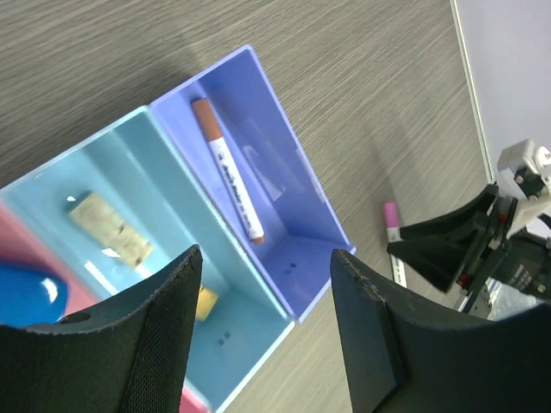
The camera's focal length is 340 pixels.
From the camera's viewpoint, is pixel (345, 199) closer in than pixel (403, 189)?
yep
Check whether pixel (20, 113) lies at a greater depth than pixel (424, 140).
nope
how far between pixel (218, 336) and pixel (20, 113)
Round it. Say it as you would aloud.
nineteen centimetres
What's the range from the camera to pixel (186, 142)? Round it. Say it as you would aloud.
twenty-five centimetres
Pixel (218, 336) is how far from the camera? Round it. Say it as you would aloud.
twenty-five centimetres
Determine whether pixel (308, 167) is located at a distance greater than 10 centimetres from the camera.
yep
How far is pixel (424, 140) from pixel (403, 189)? Round it. Say it as you would aloud.
eight centimetres
